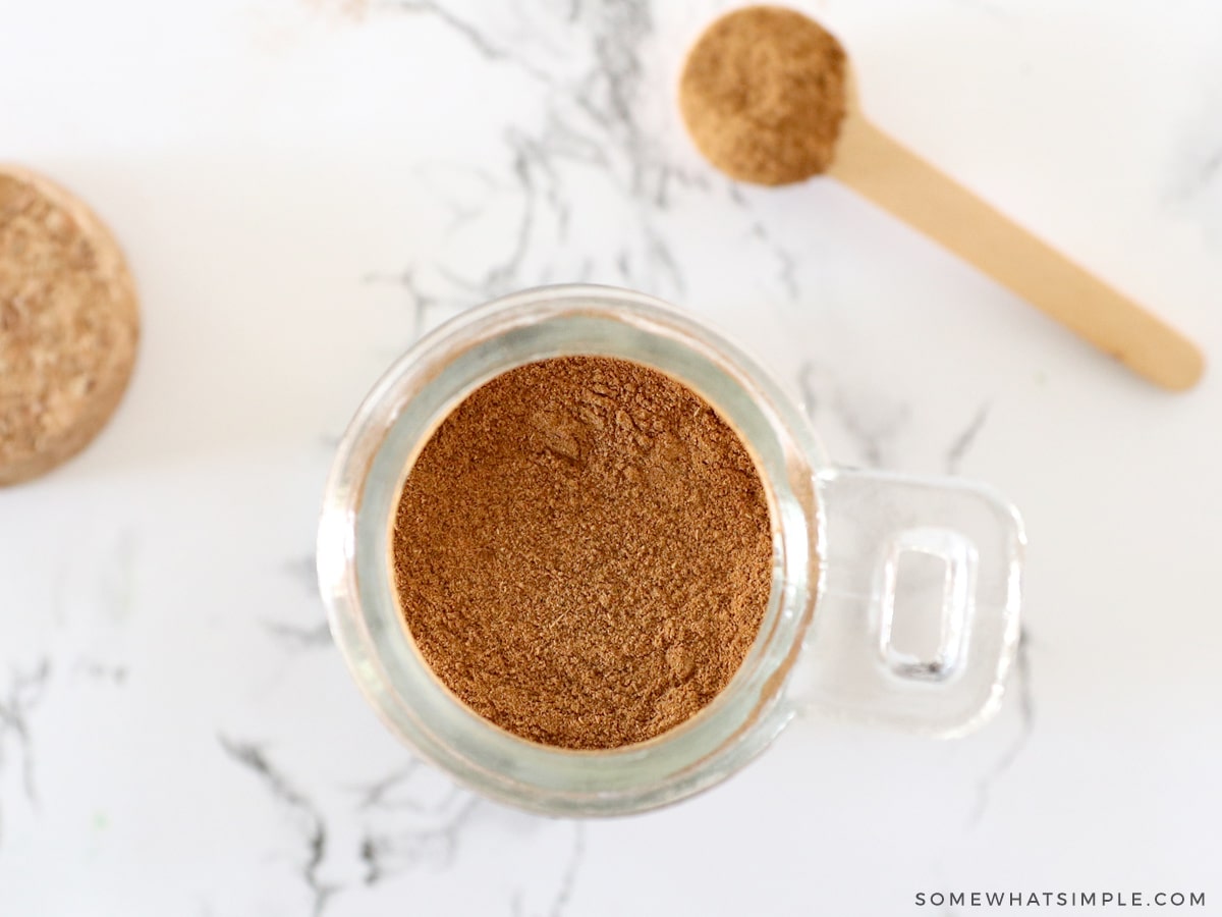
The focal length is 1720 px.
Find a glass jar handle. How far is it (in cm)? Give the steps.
Location: (891, 588)
Endpoints: (900, 725), (923, 478)
Span in the image = √((923 - 900)² + (725 - 478)²) = 248 px
True span ≈ 3.6 cm
Depth = focal length × true span / span in the image = 1720 × 3.6 / 248 = 25.0 cm
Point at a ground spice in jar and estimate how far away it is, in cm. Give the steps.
Location: (581, 551)
Endpoints: (563, 357), (604, 746)
Span in the image = √((604 - 563)² + (746 - 357)²) = 391 px
True span ≈ 5.5 cm
Depth = focal length × true span / span in the image = 1720 × 5.5 / 391 = 24.2 cm
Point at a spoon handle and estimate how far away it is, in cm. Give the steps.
Location: (1012, 256)
Endpoints: (839, 139), (1199, 377)
Span in the image = √((1199 - 839)² + (377 - 139)²) = 432 px
True span ≈ 7.1 cm
Depth = focal length × true span / span in the image = 1720 × 7.1 / 432 = 28.3 cm
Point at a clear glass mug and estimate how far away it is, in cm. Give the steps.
Location: (807, 580)
Endpoints: (323, 506), (1016, 629)
Span in the image = √((1016 - 323)² + (629 - 506)²) = 704 px
True span ≈ 10.0 cm
Depth = focal length × true span / span in the image = 1720 × 10.0 / 704 = 24.4 cm
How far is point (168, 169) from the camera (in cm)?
28.7
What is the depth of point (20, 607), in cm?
28.5
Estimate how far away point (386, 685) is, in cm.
24.2
